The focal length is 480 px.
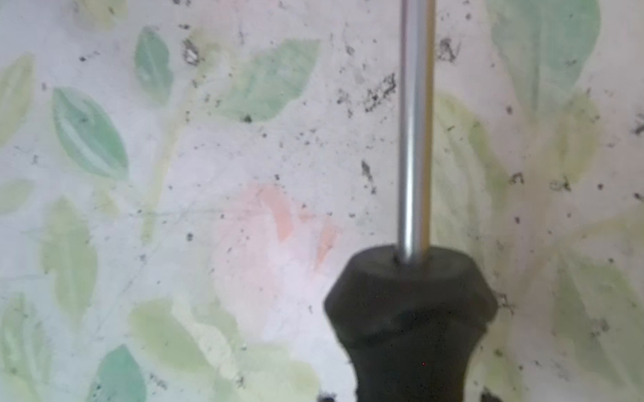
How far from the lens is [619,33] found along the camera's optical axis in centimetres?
10.5

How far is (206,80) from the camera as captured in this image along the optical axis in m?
0.152

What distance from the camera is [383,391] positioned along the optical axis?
7.9cm

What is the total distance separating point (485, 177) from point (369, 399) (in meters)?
0.067

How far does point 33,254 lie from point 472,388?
15.3cm

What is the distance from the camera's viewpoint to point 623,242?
4.44 inches

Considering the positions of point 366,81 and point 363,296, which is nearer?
point 363,296

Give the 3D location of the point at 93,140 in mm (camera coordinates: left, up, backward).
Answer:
(72, 20, -172)

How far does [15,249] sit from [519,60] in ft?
0.590

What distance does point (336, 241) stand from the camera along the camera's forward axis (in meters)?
0.144

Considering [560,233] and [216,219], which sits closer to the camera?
[560,233]

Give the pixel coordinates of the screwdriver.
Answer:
(416, 335)

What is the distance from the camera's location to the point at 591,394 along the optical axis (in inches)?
4.83

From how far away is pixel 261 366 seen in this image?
16.0 centimetres

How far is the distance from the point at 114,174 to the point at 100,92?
0.025m

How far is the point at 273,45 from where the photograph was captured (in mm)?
142

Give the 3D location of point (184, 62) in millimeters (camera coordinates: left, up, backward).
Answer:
(41, 41, -154)

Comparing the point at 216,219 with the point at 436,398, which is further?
the point at 216,219
